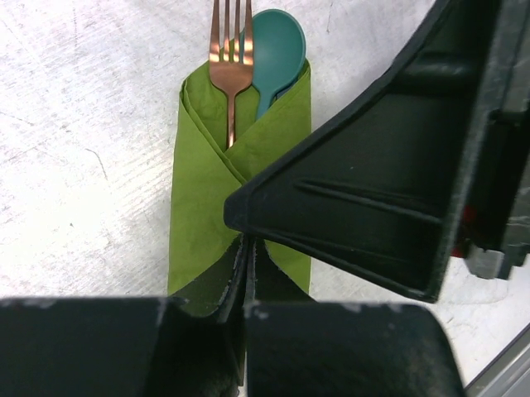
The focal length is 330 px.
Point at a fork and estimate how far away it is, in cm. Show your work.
Position in the image: (230, 72)
Edge pixels: (209, 74), (252, 74)
Span in pixels = 252 - 209 = 43 px
Real span: about 2.5 cm
Depth = focal length * real span / span in pixels = 330 * 2.5 / 43 = 19.2 cm
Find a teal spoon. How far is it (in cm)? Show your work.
Position in the image: (278, 33)
Edge pixels: (254, 64), (303, 64)
Span in pixels = 303 - 254 = 49 px
Real span: about 3.0 cm
Depth = focal length * real span / span in pixels = 330 * 3.0 / 49 = 20.2 cm
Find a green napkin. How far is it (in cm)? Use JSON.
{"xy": [209, 171], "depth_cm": 18.5}
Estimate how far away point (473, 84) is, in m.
0.083
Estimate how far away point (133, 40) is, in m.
0.187
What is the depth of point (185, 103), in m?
0.191
